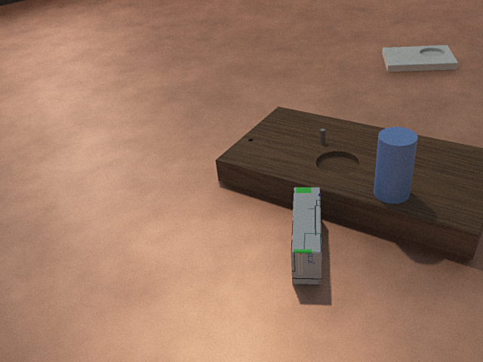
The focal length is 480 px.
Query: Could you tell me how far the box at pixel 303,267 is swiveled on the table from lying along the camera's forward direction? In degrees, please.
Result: about 10 degrees
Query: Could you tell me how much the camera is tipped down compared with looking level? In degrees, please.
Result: about 35 degrees
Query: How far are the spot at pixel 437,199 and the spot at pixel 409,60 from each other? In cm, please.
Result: about 30 centimetres
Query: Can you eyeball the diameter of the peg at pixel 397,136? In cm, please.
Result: about 3 centimetres
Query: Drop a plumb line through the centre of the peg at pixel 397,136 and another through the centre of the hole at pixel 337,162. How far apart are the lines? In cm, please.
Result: about 6 centimetres
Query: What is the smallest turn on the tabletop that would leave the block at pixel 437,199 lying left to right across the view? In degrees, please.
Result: about 33 degrees
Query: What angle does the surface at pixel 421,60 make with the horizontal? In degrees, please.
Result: about 1 degree
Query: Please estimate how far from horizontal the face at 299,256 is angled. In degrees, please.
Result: about 89 degrees
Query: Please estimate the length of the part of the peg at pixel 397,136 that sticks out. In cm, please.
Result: about 5 centimetres
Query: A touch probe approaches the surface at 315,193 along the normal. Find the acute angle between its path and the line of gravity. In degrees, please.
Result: about 1 degree
